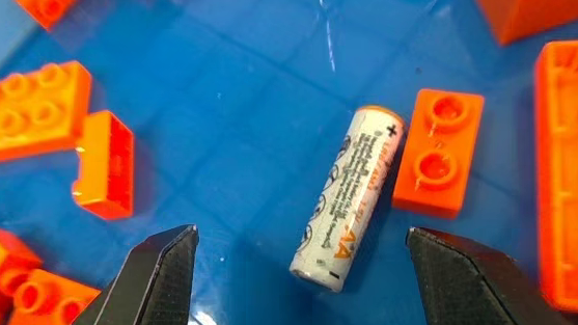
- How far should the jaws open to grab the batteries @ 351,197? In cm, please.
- 1.4 cm
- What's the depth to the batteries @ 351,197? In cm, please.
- 10.8 cm
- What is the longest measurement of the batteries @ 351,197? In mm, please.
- 52 mm
